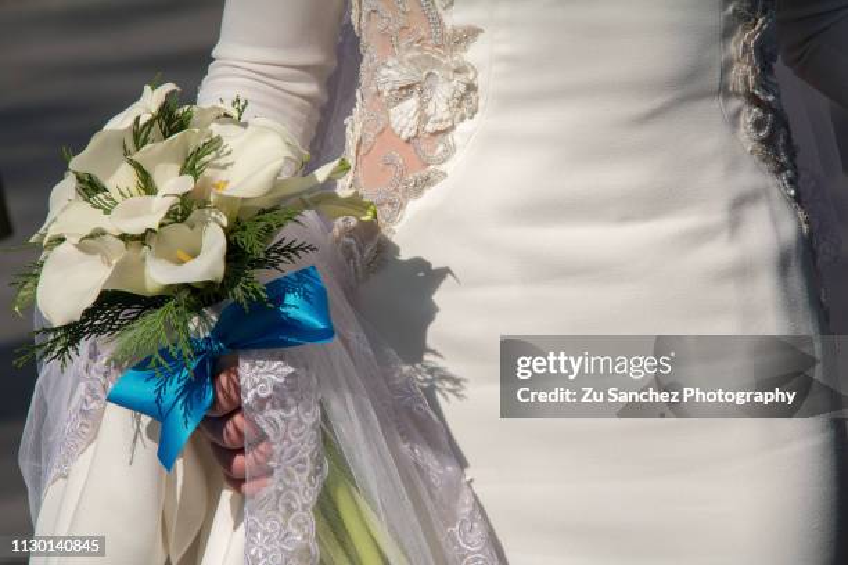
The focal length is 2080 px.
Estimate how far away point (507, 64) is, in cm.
191.5
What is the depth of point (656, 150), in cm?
188.3
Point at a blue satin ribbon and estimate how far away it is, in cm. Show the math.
Pixel: (229, 334)
Edge pixels: (140, 411), (323, 284)
Size in the image = √((323 - 140)² + (411 - 284)²) = 223 px
Real size ≈ 19.1 cm
Distance = focal length × real size / size in the image = 2080 × 19.1 / 223 = 178.2 cm
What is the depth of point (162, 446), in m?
1.773
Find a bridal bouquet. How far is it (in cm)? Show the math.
Pixel: (179, 251)
Edge pixels: (110, 398), (257, 121)
Size in the image = √((257 - 110)² + (398 - 121)²) = 314 px
Real size ≈ 26.6 cm
Distance = focal length × real size / size in the image = 2080 × 26.6 / 314 = 176.2 cm
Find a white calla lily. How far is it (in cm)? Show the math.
Pixel: (309, 193)
Edge pixels: (243, 201), (355, 191)
Size in the image = √((355 - 243)² + (201 - 191)²) = 112 px
Real size ≈ 9.8 cm
Distance = focal length × real size / size in the image = 2080 × 9.8 / 112 = 182.0 cm
